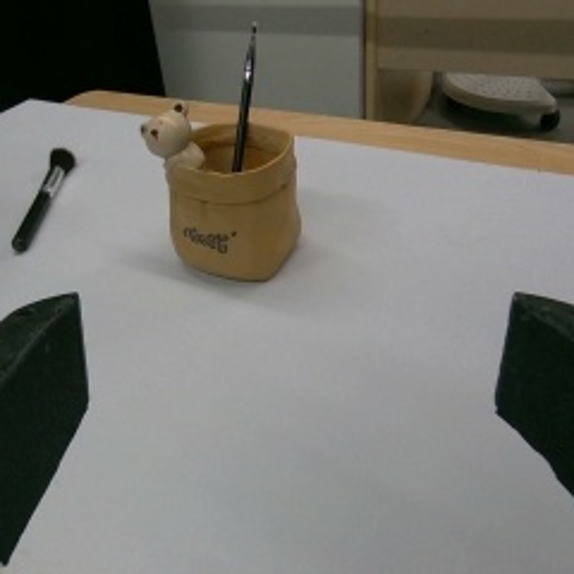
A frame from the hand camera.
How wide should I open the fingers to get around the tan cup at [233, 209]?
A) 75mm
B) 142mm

A

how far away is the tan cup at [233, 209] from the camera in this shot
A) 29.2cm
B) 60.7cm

A

